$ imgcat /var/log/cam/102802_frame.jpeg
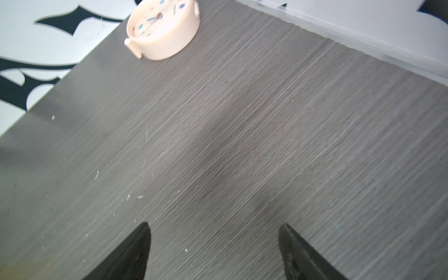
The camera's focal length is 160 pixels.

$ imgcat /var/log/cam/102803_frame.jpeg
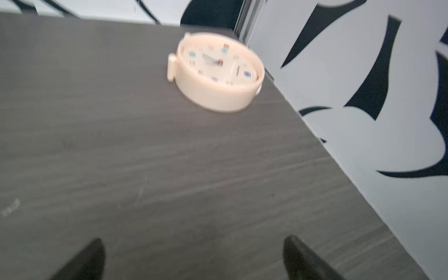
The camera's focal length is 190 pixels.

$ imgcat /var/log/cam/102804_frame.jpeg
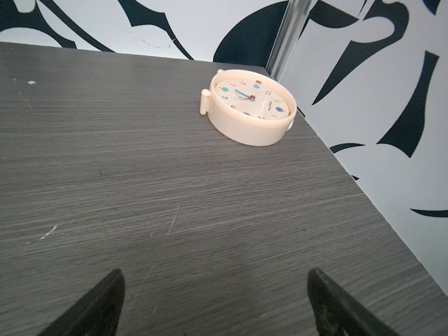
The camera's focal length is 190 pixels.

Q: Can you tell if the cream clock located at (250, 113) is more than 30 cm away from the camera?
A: No.
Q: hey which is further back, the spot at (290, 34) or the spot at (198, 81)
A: Measured from the camera, the farther of the spot at (290, 34) and the spot at (198, 81) is the spot at (290, 34).
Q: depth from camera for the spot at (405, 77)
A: The spot at (405, 77) has a depth from the camera of 24.1 cm.
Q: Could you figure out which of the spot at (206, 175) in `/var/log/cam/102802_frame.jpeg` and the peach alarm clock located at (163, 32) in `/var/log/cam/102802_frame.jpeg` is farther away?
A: Looking at the spot at (206, 175) in `/var/log/cam/102802_frame.jpeg` and the peach alarm clock located at (163, 32) in `/var/log/cam/102802_frame.jpeg`, the one further back is the peach alarm clock located at (163, 32) in `/var/log/cam/102802_frame.jpeg`.
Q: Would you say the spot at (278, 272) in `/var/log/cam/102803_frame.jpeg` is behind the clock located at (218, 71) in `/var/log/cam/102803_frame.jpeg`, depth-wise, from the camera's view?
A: No.
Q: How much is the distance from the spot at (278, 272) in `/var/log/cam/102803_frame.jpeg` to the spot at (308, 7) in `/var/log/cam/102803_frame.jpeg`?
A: From the spot at (278, 272) in `/var/log/cam/102803_frame.jpeg` to the spot at (308, 7) in `/var/log/cam/102803_frame.jpeg` it is 35.7 cm.
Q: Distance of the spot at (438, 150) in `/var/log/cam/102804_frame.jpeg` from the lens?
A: The distance between the camera and the spot at (438, 150) in `/var/log/cam/102804_frame.jpeg` comes out to 22.0 cm.
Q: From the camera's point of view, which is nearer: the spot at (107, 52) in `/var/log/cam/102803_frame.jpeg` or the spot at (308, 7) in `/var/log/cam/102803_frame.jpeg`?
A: Looking at the spot at (107, 52) in `/var/log/cam/102803_frame.jpeg` and the spot at (308, 7) in `/var/log/cam/102803_frame.jpeg`, what sits nearer the lens is the spot at (107, 52) in `/var/log/cam/102803_frame.jpeg`.
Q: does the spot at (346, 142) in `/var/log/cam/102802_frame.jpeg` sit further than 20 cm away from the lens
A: No.
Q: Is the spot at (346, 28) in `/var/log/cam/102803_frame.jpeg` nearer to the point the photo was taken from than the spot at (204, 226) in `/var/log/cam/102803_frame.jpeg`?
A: No.
